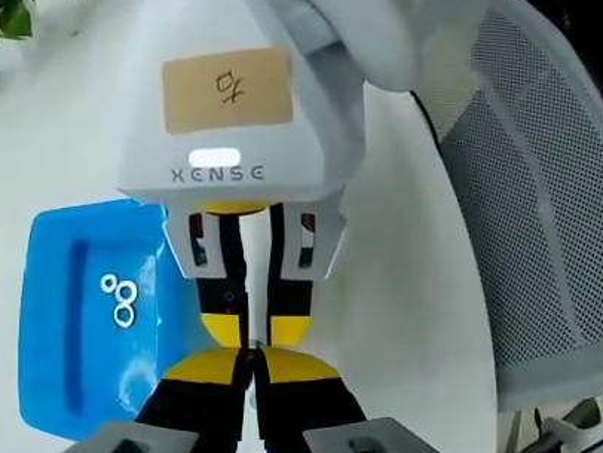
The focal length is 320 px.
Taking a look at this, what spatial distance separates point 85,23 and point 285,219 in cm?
58.1

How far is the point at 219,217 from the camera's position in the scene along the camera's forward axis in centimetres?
14.0

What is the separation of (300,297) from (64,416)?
202 millimetres

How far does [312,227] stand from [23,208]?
313mm

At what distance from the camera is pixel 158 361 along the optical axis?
0.15 meters

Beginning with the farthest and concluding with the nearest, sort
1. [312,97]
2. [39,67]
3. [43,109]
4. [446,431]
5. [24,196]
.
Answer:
1. [39,67]
2. [43,109]
3. [24,196]
4. [446,431]
5. [312,97]

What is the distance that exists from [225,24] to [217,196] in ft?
0.12

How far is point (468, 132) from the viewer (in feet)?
1.01

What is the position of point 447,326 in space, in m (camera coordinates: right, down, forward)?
(0.118, 0.079, 0.222)

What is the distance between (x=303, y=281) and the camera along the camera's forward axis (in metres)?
0.15

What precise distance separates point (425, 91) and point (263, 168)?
0.36 meters

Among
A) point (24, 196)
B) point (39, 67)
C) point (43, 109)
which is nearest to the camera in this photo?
point (24, 196)

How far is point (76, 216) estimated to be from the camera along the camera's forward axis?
0.19 m

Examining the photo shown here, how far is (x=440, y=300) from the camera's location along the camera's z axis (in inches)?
9.05

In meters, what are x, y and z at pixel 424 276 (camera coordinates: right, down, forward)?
(0.099, 0.041, 0.237)

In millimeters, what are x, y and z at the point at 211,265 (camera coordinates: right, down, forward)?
(-43, 19, 147)

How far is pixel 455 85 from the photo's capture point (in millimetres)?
310

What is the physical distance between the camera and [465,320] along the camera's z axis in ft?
0.73

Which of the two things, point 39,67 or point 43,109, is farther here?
point 39,67

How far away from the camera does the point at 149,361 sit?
19.6 cm

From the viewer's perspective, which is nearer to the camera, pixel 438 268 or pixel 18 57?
pixel 438 268

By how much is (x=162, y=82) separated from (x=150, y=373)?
0.21 m

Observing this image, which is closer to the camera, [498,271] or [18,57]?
[498,271]
